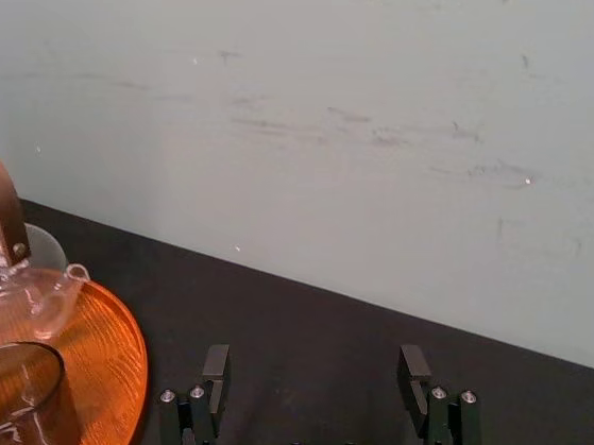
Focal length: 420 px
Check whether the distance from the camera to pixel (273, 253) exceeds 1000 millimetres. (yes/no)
no
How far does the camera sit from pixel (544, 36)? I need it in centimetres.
I'd estimate 30.4 centimetres.
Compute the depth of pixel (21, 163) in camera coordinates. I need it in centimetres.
57.3 centimetres from the camera.
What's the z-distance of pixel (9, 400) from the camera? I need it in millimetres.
It's roughly 283 millimetres from the lens.
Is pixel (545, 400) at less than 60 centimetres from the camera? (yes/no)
yes
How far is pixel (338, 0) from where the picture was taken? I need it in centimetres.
Its depth is about 34.6 centimetres.
